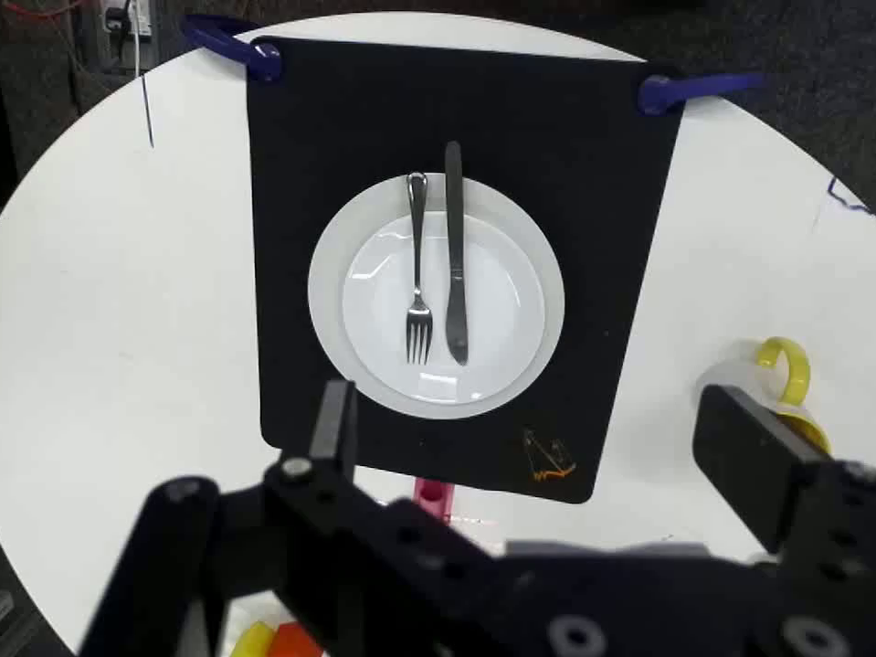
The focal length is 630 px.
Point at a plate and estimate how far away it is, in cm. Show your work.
Pixel: (360, 263)
Endpoints: (308, 296), (563, 296)
Span in pixels = 563 - 308 = 255 px
Physical span: about 24.1 cm
Depth = focal length * physical span / span in pixels = 630 * 24.1 / 255 = 59.5 cm
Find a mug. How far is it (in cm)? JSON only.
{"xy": [754, 368], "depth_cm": 56.6}
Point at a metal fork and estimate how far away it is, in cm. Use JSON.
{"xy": [416, 181], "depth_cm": 53.4}
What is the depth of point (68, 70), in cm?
136.3
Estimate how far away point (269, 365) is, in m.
0.685
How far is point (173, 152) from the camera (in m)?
0.610
